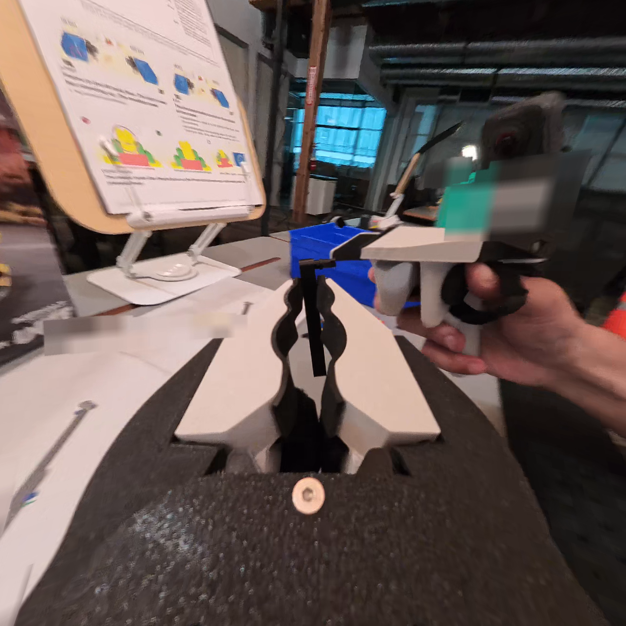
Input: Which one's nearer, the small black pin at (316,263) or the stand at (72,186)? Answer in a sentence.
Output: When the small black pin at (316,263) and the stand at (72,186) are compared by distance to the camera, the closer is the small black pin.
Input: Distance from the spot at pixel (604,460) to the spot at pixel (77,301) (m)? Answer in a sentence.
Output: The vector from the spot at pixel (77,301) to the spot at pixel (604,460) has a length of 0.653 m.
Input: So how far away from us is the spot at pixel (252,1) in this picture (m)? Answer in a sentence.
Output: In this image, the depth of the spot at pixel (252,1) is roughly 3.775 m.
